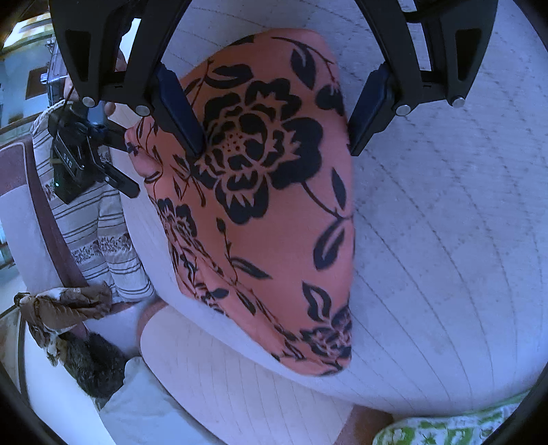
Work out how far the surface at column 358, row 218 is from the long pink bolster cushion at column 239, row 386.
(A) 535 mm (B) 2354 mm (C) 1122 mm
A

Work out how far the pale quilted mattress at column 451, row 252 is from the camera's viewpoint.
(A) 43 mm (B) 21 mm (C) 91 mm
C

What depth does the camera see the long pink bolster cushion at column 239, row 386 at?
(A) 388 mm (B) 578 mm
A

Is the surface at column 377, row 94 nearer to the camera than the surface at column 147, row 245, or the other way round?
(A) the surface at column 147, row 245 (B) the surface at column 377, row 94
B

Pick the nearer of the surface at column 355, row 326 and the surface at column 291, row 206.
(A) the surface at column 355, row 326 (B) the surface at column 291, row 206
B

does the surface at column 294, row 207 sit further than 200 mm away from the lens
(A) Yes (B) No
B

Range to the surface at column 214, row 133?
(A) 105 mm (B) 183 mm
A

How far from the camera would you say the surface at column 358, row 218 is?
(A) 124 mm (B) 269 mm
A

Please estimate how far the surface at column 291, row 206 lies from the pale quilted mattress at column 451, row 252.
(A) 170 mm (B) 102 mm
B

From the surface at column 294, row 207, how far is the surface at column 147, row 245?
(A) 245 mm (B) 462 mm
B

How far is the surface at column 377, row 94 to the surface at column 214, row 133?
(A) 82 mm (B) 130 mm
A

